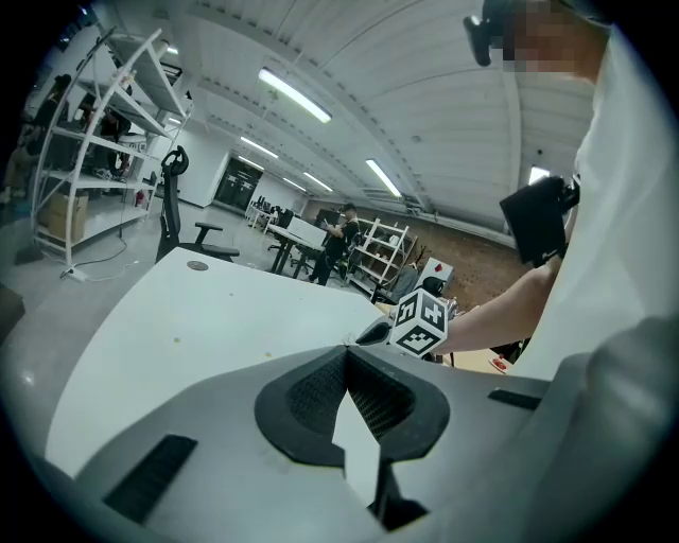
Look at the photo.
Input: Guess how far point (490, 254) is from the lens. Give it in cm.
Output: About 279.0 centimetres.
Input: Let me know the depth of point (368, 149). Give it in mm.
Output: About 2770 millimetres.
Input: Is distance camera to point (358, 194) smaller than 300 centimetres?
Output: Nope.
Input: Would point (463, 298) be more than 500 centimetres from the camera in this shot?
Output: Nope.
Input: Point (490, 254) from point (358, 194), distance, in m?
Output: About 4.163 metres.
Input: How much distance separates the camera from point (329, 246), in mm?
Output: About 2416 millimetres.
